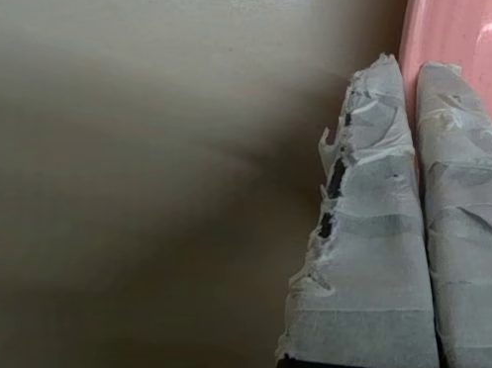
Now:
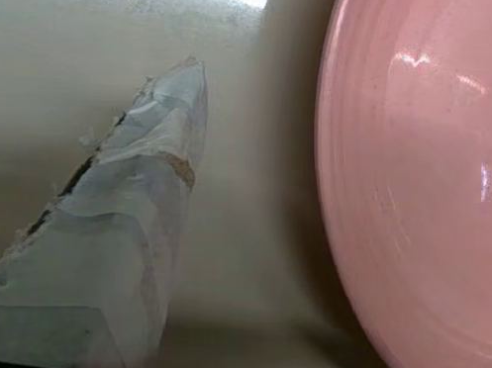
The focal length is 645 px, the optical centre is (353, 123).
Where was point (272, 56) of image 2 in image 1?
[331, 14]
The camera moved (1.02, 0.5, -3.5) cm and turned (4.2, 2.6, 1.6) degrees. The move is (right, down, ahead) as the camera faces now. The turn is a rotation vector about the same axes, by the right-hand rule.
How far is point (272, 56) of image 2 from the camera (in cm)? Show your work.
Match in image 1: (331, 14)
Lens distortion: small
Without the rotation = (331, 14) rotated by (-4.2, -2.6, -1.6) degrees = (300, 63)
Disparity in x = 300 - 272 = 28 px
Pixels from centre = 300 - 353 = -53 px
Depth = (focal length * move right - pixels from centre * move ahead) / disparity = (645 * 1.02 - (-53) * (-3.5)) / 28 = (657.9 - 185.5) / 28 = 472.4 / 28 = 16.9 cm
